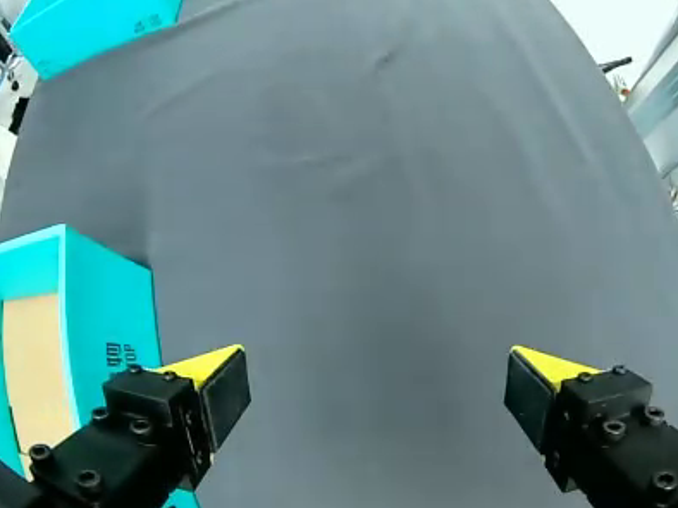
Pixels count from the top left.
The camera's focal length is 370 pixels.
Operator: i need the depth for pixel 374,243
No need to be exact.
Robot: The depth is 35 centimeters.
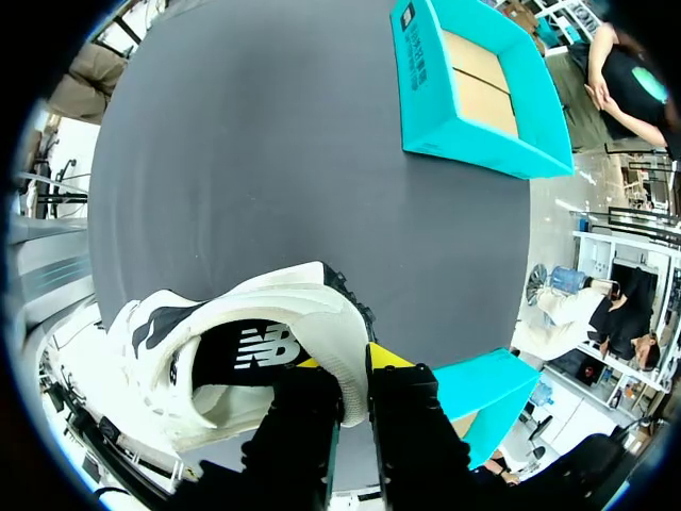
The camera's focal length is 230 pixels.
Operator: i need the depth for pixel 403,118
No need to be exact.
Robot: The depth is 29 centimeters.
